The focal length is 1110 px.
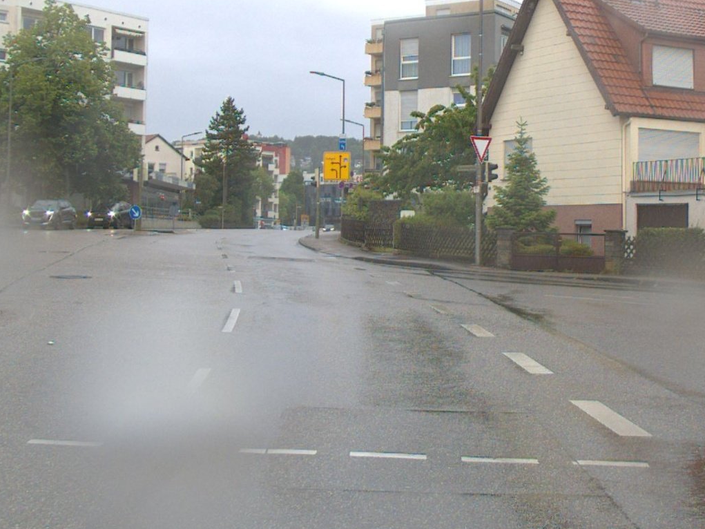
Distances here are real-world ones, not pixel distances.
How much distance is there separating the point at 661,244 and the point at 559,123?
817 centimetres

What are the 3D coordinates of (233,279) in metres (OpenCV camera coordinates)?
(-2.41, 0.28, 22.83)

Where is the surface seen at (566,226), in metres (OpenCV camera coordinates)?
(6.73, -1.13, 34.80)

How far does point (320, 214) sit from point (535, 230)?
1230 inches

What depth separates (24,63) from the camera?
72136 mm

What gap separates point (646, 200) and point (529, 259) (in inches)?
160

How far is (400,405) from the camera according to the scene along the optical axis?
29.4 feet

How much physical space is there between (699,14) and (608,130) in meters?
7.03

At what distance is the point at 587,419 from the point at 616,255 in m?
20.8

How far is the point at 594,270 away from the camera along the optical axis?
2913cm

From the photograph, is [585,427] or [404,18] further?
[404,18]

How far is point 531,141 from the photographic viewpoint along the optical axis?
36.5m

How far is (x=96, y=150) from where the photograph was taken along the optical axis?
7258 centimetres

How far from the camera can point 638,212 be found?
105ft

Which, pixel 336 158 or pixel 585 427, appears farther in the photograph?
pixel 336 158

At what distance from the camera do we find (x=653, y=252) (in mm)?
28154

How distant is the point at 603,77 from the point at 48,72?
5052 cm

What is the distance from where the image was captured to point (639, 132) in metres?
32.2

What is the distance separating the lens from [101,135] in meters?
73.9

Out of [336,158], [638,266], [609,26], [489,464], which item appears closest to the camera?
[489,464]

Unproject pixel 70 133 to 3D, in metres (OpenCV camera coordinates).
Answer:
(-18.22, -8.10, 73.19)

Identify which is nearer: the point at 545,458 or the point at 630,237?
the point at 545,458

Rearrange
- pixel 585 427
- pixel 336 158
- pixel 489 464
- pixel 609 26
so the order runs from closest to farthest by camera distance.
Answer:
pixel 489 464, pixel 585 427, pixel 609 26, pixel 336 158
